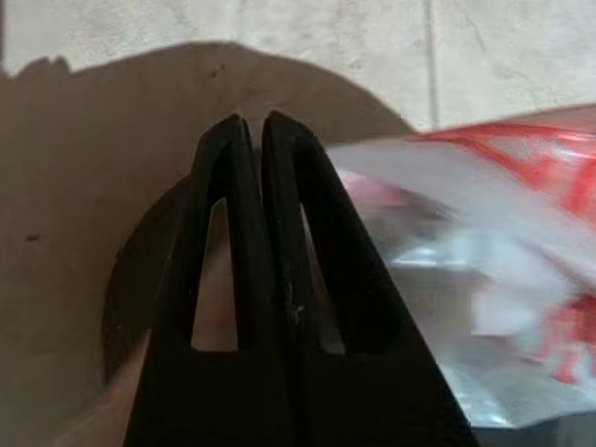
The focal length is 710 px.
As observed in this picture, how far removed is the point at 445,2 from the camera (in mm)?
405

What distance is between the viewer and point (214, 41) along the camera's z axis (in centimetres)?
36.6

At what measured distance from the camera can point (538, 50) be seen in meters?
0.431

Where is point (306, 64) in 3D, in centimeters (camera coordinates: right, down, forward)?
(0.4, -8.7, 38.5)

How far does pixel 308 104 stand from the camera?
393mm

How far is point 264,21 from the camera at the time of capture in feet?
1.225

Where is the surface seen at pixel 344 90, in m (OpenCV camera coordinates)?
(0.024, -0.074, 0.396)

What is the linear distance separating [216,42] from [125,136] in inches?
2.71

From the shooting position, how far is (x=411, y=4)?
0.399 m

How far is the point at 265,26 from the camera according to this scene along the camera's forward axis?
1.227ft

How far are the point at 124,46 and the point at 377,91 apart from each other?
0.467 ft

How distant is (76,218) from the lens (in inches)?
14.21

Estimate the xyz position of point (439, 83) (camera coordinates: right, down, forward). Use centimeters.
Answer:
(7.9, -8.0, 41.4)

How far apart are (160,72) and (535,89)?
221mm

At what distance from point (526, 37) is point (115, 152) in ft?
0.804

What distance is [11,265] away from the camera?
35.4 centimetres

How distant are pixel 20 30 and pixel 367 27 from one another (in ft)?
0.609
